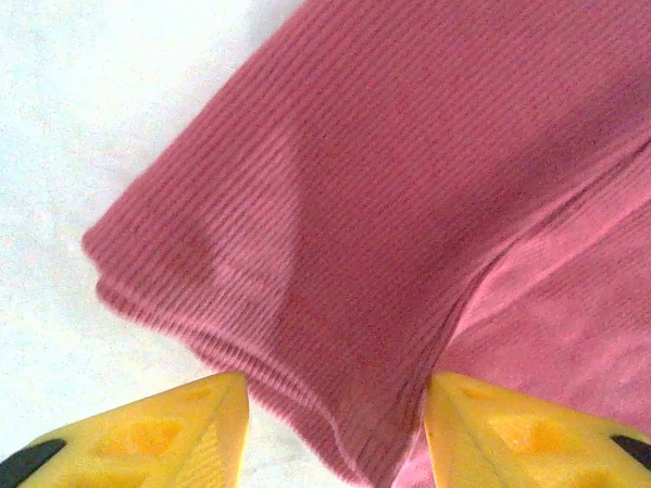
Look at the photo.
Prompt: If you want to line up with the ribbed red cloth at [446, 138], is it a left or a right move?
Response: right

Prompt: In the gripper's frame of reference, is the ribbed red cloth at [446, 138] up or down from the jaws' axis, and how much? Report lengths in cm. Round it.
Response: up by 5

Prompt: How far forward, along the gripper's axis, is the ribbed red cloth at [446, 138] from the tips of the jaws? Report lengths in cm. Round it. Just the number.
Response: 2

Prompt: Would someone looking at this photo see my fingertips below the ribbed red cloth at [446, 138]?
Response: yes

